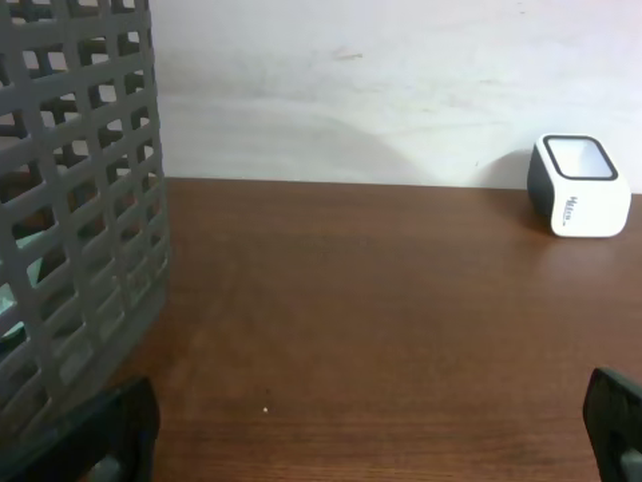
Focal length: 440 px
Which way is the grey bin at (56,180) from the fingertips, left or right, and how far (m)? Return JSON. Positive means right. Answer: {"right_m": -0.158}
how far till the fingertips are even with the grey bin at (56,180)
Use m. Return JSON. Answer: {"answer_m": 0.135}
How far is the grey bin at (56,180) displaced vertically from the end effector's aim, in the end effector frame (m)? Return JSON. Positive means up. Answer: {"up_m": 0.005}
